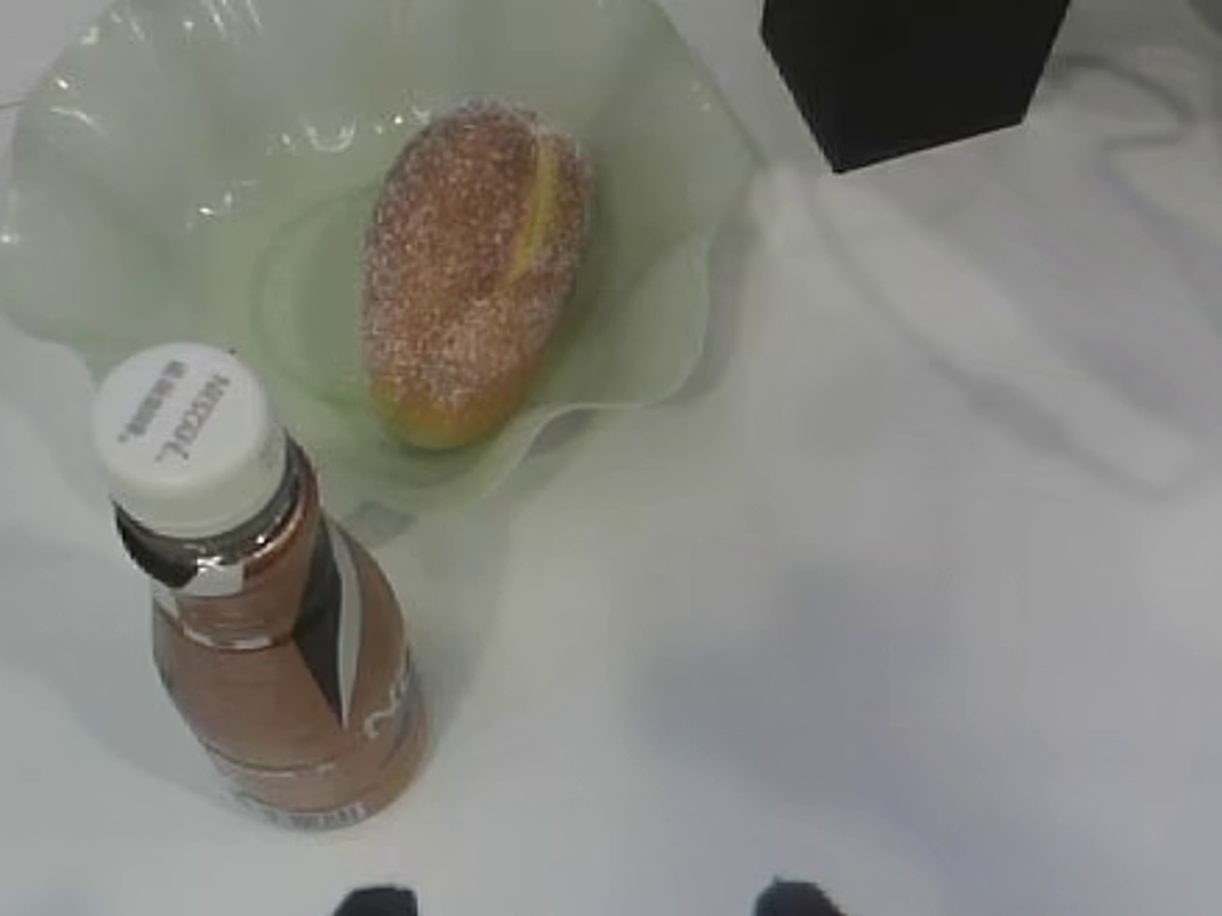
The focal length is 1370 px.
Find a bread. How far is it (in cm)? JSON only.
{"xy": [482, 215], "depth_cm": 38.2}
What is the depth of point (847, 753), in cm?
37.8
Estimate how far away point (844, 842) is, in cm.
36.8
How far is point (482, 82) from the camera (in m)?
0.46
